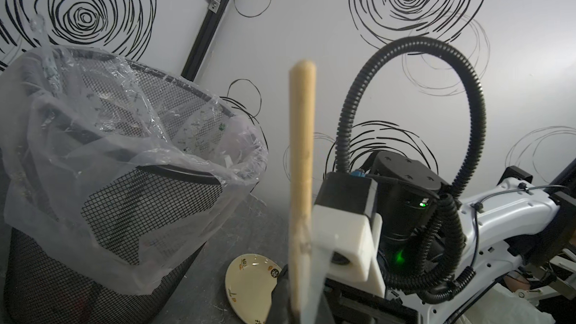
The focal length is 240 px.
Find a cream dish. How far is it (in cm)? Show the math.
Position in the image: (248, 287)
Edge pixels: (239, 318), (259, 254)
Size in the image = sqrt((259 - 239)^2 + (318 - 254)^2) = 67 px
Physical size: about 12.7 cm
Distance from the camera = focal length * physical size / size in the image = 240 * 12.7 / 67 = 45.5 cm
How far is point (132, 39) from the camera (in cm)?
56.9
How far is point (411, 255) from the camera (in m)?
0.214
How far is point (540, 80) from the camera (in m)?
0.582
